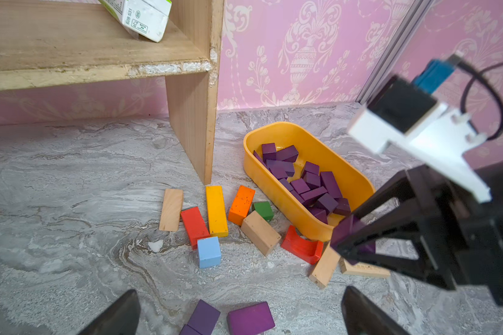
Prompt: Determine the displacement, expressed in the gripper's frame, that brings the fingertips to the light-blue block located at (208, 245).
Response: left 4.8 cm, down 12.2 cm and forward 16.0 cm

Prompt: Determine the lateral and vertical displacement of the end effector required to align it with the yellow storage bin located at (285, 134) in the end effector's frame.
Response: right 10.2 cm and down 3.9 cm

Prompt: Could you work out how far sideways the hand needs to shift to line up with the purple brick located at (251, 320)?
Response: right 1.2 cm

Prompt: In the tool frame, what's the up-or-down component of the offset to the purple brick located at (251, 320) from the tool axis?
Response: down 17.3 cm

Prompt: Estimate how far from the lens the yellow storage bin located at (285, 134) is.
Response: approximately 47.6 cm

